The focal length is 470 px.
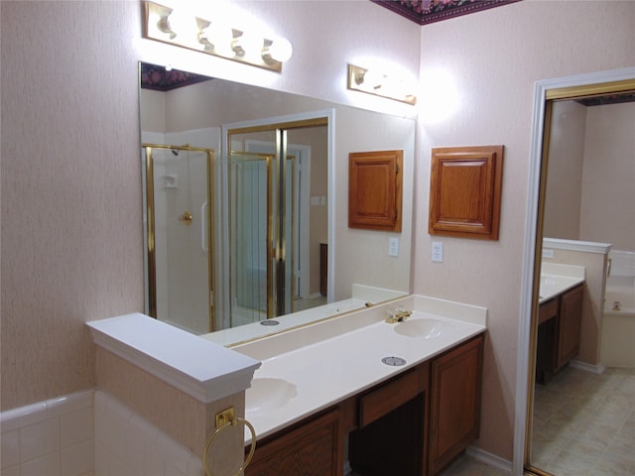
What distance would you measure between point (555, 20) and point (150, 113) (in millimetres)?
1914

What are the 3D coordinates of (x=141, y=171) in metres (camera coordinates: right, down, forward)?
(-0.59, -0.23, 1.59)

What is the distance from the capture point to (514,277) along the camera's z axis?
2469 mm

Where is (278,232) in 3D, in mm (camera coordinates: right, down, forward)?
(-174, -24, 2100)

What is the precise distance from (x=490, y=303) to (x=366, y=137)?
1121mm

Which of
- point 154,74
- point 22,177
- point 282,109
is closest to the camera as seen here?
point 22,177

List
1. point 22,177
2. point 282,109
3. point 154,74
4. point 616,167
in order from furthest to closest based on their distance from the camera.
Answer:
point 616,167 → point 282,109 → point 154,74 → point 22,177

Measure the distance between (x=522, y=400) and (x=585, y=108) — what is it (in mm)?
1527

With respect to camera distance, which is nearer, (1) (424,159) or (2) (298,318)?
(2) (298,318)

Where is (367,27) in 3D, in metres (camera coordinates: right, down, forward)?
(0.25, -1.07, 2.40)

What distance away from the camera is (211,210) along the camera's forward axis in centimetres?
181

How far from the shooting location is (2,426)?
131 cm

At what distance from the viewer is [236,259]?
1938mm

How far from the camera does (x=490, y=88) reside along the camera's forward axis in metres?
2.48

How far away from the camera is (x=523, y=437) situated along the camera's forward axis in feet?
8.18

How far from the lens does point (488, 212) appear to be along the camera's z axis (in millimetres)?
2504

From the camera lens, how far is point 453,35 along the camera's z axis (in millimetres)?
2590

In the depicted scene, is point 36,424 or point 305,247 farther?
point 305,247

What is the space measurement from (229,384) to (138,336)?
0.40 meters

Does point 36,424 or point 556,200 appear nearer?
point 36,424

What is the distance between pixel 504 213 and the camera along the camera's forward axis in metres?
2.48

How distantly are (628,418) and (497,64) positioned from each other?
204cm

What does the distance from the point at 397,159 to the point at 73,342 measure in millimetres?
1874
